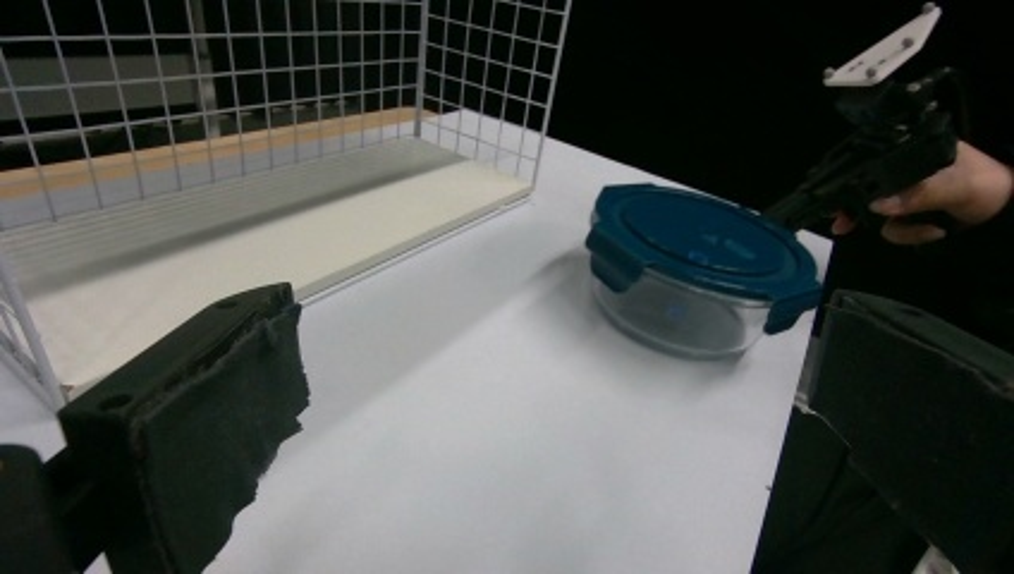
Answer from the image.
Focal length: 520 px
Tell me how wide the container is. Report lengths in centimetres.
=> 14.0 centimeters
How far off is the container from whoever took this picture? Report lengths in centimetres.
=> 31.5 centimeters
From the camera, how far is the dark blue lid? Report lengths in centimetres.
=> 35.4 centimeters
